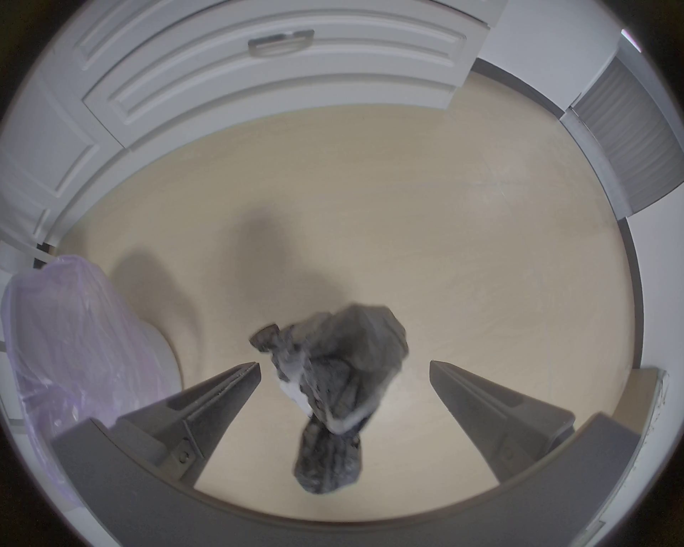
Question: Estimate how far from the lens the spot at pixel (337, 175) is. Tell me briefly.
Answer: The range from the camera to the spot at pixel (337, 175) is 28.0 cm.

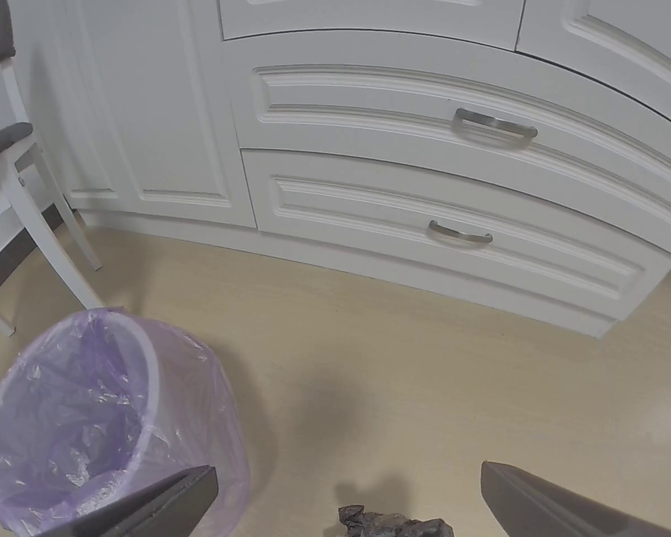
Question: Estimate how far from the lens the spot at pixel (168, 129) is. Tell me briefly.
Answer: The range from the camera to the spot at pixel (168, 129) is 51.5 cm.

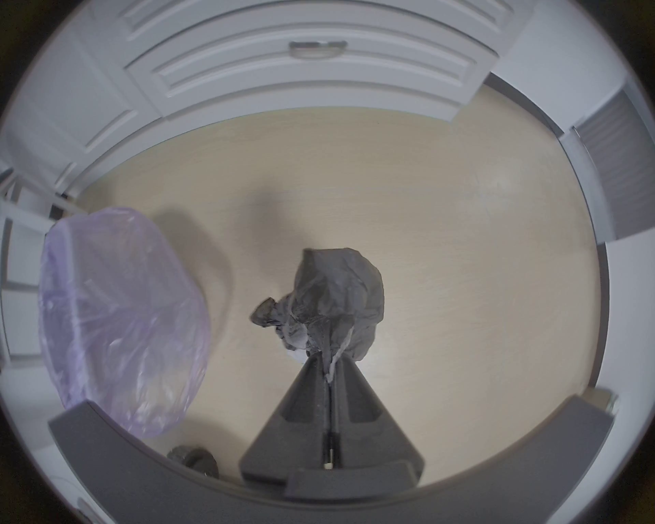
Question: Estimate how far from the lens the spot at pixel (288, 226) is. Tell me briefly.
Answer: The range from the camera to the spot at pixel (288, 226) is 31.1 cm.

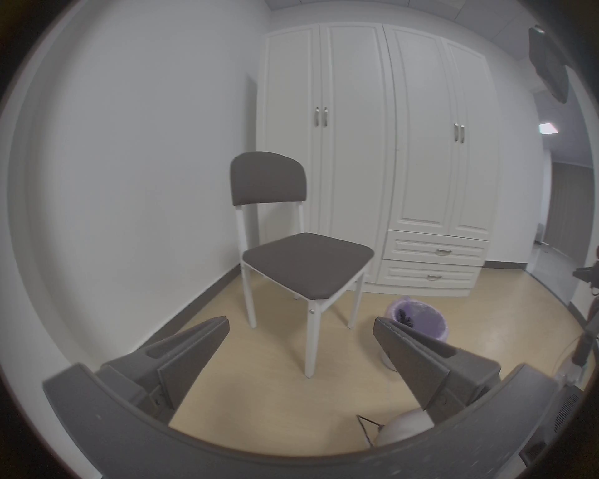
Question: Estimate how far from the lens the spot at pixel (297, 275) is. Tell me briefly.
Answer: The range from the camera to the spot at pixel (297, 275) is 42.3 cm.

